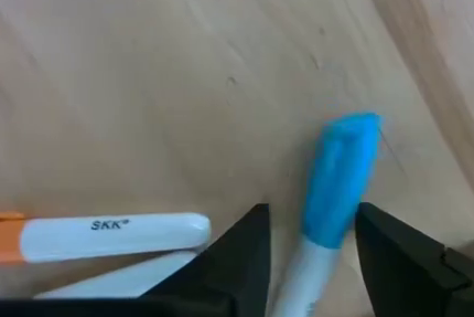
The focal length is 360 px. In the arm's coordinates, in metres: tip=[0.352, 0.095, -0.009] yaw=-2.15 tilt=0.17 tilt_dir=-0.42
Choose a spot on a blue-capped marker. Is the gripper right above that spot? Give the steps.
Blue-capped marker: at (335, 191)
Going straight down, the gripper lands at: (321, 222)
Offset right in the picture: about 0.003 m
Offset up in the picture: about 0.012 m
Picture right, in the arm's axes = (cos(yaw), sin(yaw)) = (cos(-2.15), sin(-2.15)) = (-0.547, -0.837)
Picture up, in the arm's axes = (-sin(yaw), cos(yaw)) = (0.837, -0.547)
Move = offset right * picture right + offset up * picture up = 0.003 * (-0.547, -0.837) + 0.012 * (0.837, -0.547) = (0.008, -0.009) m
New position = tip + move = (0.352, 0.095) + (0.008, -0.009) = (0.360, 0.086) m
Distance to move = sqrt(0.008^2 + (-0.009)^2) = 0.012 m
Lined up (within 0.02 m)? 0.012 < 0.02, so yes
